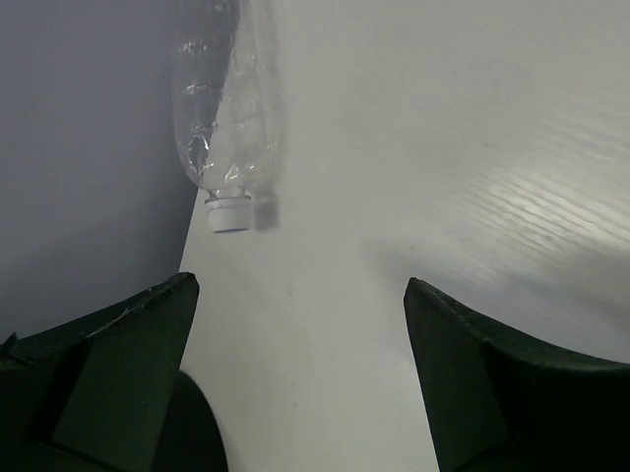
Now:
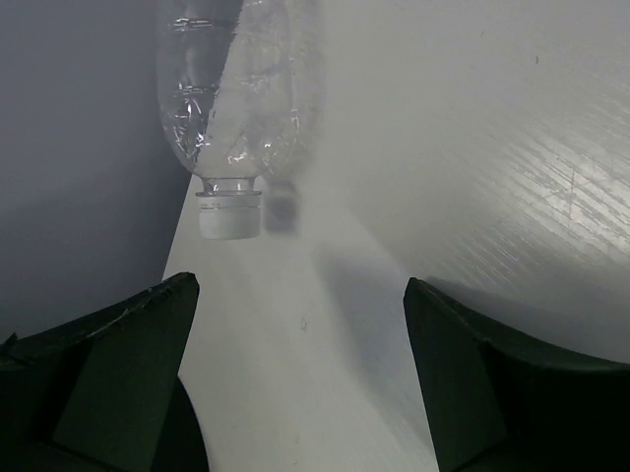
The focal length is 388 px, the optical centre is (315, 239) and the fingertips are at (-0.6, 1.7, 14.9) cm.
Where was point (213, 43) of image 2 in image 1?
[210, 99]
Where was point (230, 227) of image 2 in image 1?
[231, 222]
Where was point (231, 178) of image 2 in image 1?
[229, 186]
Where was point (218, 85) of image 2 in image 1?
[214, 124]
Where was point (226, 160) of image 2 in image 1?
[224, 179]
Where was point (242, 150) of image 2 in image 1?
[234, 172]
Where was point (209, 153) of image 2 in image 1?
[211, 173]
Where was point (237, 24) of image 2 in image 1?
[223, 85]
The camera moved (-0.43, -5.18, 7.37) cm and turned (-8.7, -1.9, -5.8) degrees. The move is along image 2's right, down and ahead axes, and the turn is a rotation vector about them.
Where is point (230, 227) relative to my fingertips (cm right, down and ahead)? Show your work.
Same point in image 1: (231, 222)
Lens distortion: small
Without the rotation = (231, 222) rotated by (8.7, 1.9, 5.8) degrees = (248, 155)
Disparity in y = 155 - 227 = -72 px
Pixels from centre = 155 - 239 = -84 px
Depth = (focal length * move down - pixels from centre * move ahead) / disparity = (388 * (-5.18) - (-84) * 7.37) / (-72) = (-2009.84 - (-619.08)) / (-72) = -1390.76 / (-72) = 19.3 cm
Right of the camera = (x - centre x) * depth / focal length = (230 - 315) * 19.3 / 388 = -4.2 cm
Down from the camera = (y - centre y) * depth / focal length = (227 - 239) * 19.3 / 388 = -0.6 cm
Offset = (right, down, depth) - fingertips = (-4.2, -0.6, 19.3) - (-0.6, 1.7, 14.9) = (-3.6, -2.3, 4.4) cm
Would the fingertips close on that exact spot? no
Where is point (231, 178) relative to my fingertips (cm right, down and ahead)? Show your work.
Same point in image 1: (229, 186)
Lens distortion: small
Without the rotation = (229, 186) rotated by (8.7, 1.9, 5.8) degrees = (249, 117)
Disparity in y = 117 - 178 = -61 px
Pixels from centre = 117 - 239 = -122 px
Depth = (focal length * move down - pixels from centre * move ahead) / disparity = (388 * (-5.18) - (-122) * 7.37) / (-61) = (-2009.84 - (-899.14)) / (-61) = -1110.7 / (-61) = 18.2 cm
Right of the camera = (x - centre x) * depth / focal length = (231 - 315) * 18.2 / 388 = -3.9 cm
Down from the camera = (y - centre y) * depth / focal length = (178 - 239) * 18.2 / 388 = -2.9 cm
Offset = (right, down, depth) - fingertips = (-3.9, -2.9, 18.2) - (-0.6, 1.7, 14.9) = (-3.3, -4.6, 3.3) cm
Would the fingertips close on that exact spot? no
